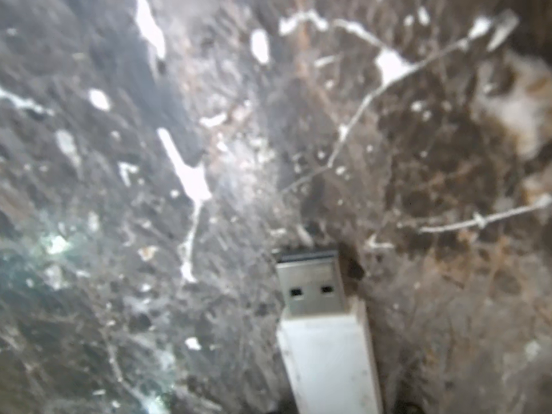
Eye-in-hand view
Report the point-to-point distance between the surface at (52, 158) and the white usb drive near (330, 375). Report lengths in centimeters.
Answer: Around 6.7 centimetres, point to point.
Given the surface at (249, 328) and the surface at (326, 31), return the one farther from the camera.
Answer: My answer is the surface at (249, 328).
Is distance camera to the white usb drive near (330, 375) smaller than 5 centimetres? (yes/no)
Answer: No
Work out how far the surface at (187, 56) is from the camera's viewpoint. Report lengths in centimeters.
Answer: Approximately 6.7 centimetres.
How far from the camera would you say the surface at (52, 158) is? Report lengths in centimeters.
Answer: 8.2 centimetres, roughly.
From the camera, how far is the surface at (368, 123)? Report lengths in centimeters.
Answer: Roughly 6.4 centimetres from the viewpoint.
